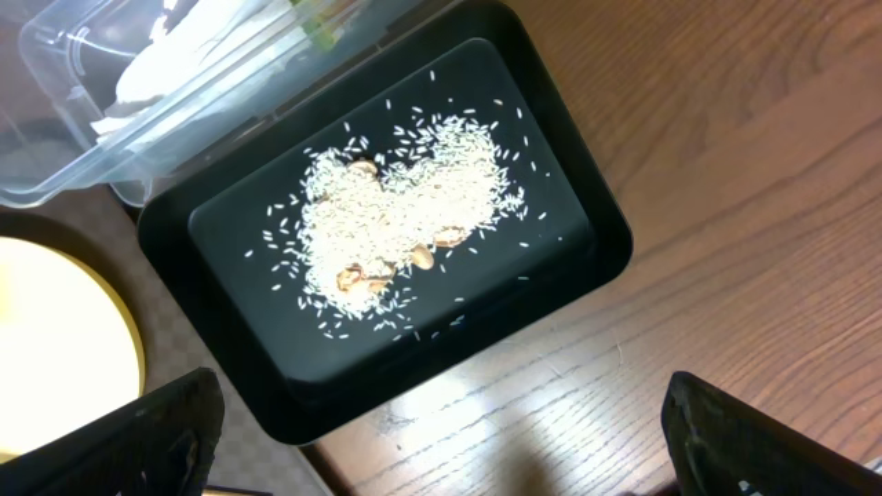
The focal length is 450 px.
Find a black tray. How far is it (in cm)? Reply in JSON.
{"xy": [310, 379], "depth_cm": 33.2}
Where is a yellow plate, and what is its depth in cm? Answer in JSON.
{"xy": [72, 352], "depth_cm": 33.0}
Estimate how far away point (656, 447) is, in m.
0.335
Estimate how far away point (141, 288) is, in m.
0.324
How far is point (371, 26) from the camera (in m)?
0.276
